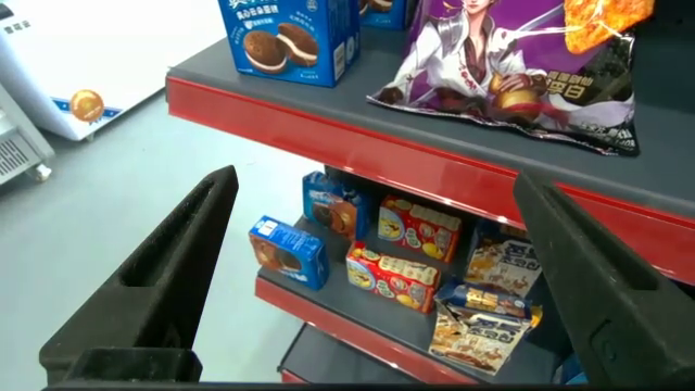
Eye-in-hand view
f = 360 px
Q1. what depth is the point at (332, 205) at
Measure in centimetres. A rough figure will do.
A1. 65 centimetres

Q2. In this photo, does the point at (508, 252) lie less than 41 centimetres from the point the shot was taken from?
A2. no

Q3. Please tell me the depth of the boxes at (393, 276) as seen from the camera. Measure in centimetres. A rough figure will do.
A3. 55 centimetres

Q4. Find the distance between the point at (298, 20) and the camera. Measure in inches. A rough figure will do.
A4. 12 inches

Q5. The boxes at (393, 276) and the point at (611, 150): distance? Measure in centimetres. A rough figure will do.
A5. 35 centimetres

